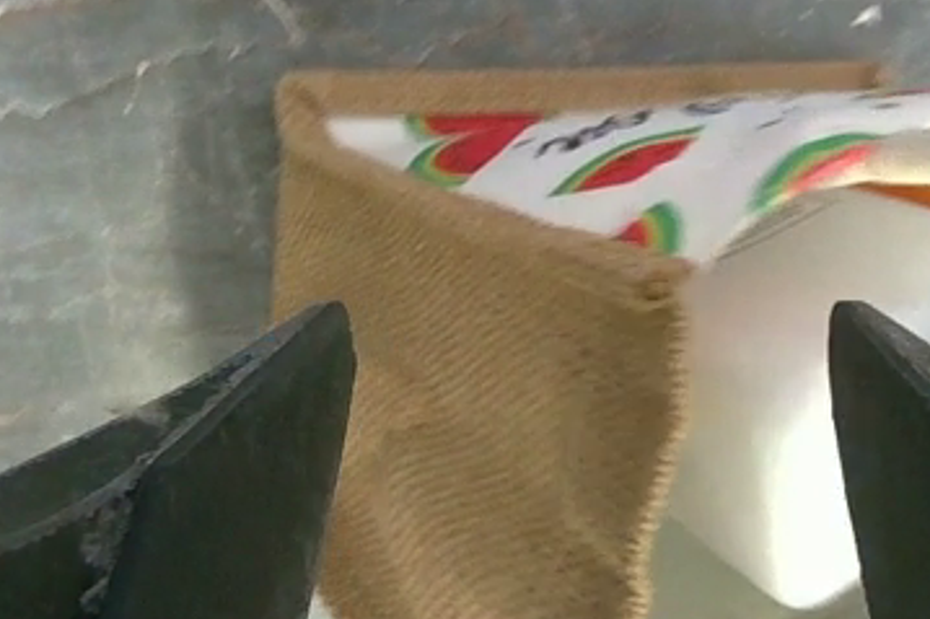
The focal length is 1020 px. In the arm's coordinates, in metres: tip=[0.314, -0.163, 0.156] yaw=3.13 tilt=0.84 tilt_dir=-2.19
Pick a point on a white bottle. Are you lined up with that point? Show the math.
White bottle: at (760, 488)
Going straight down, the gripper lands at: (476, 266)
Error right in the picture: about 0.025 m
Error up in the picture: about -0.029 m
Picture right, in the arm's axes = (cos(yaw), sin(yaw)) = (cos(3.13), sin(3.13)) = (-1.000, 0.012)
Picture up, in the arm's axes = (-sin(yaw), cos(yaw)) = (-0.012, -1.000)
Move = error right * picture right + error up * picture up = 0.025 * (-1.000, 0.012) + (-0.029) * (-0.012, -1.000) = (-0.025, 0.029) m
Goal = tip + move = (0.314, -0.163) + (-0.025, 0.029) = (0.289, -0.134) m
Distance to move = sqrt((-0.025)^2 + 0.029^2) = 0.038 m
Lined up (within 0.02 m)? 0.038 >= 0.02, so no
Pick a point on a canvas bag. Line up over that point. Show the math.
Canvas bag: at (519, 340)
Going straight down, the gripper lands at: (476, 266)
Error right in the picture: about 0.002 m
Error up in the picture: about -0.011 m
Picture right, in the arm's axes = (cos(yaw), sin(yaw)) = (cos(3.13), sin(3.13)) = (-1.000, 0.012)
Picture up, in the arm's axes = (-sin(yaw), cos(yaw)) = (-0.012, -1.000)
Move = error right * picture right + error up * picture up = 0.002 * (-1.000, 0.012) + (-0.011) * (-0.012, -1.000) = (-0.002, 0.011) m
Goal = tip + move = (0.314, -0.163) + (-0.002, 0.011) = (0.312, -0.152) m
Distance to move = sqrt((-0.002)^2 + 0.011^2) = 0.011 m
Lined up to begin with (within 0.02 m)? 0.011 < 0.02, so yes
